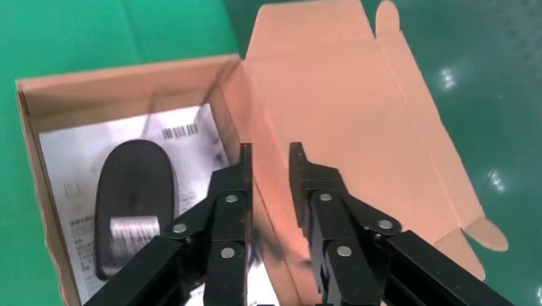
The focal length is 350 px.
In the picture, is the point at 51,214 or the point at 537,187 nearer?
the point at 51,214

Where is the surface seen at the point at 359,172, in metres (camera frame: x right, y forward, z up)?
(0.084, 0.335, -0.019)

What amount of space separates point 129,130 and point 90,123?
1.25 inches

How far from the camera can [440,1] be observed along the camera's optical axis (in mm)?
633

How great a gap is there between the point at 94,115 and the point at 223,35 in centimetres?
17.8

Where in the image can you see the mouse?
(131,202)

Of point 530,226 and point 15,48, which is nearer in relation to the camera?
point 15,48

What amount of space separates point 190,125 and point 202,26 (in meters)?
0.130

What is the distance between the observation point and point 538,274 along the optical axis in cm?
50.6

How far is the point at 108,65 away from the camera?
1.039 feet

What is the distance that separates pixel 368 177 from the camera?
0.339 m

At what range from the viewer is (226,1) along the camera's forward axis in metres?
0.411

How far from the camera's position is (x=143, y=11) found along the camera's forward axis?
1.160ft

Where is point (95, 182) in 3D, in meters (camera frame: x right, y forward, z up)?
(-0.142, 0.271, -0.024)

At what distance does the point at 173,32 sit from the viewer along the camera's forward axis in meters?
0.363

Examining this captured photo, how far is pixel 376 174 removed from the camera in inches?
13.58

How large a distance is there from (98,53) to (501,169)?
57.8cm

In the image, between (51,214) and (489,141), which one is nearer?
(51,214)

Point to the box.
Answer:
[32, 155]
